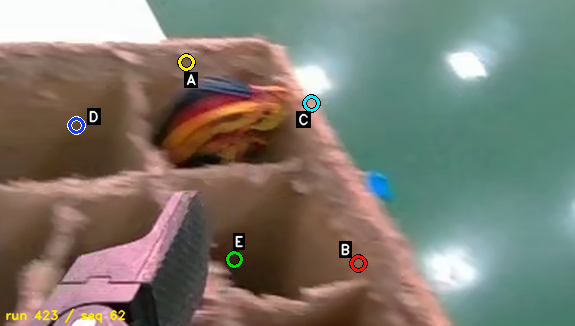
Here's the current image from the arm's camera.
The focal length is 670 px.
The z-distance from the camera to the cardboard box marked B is 36.7 cm.
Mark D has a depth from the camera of 43.0 cm.
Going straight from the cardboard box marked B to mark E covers 9.7 cm.
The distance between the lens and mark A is 43.2 cm.
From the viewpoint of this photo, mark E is 43.2 cm away.
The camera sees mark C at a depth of 41.7 cm.
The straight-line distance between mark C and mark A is 8.3 cm.
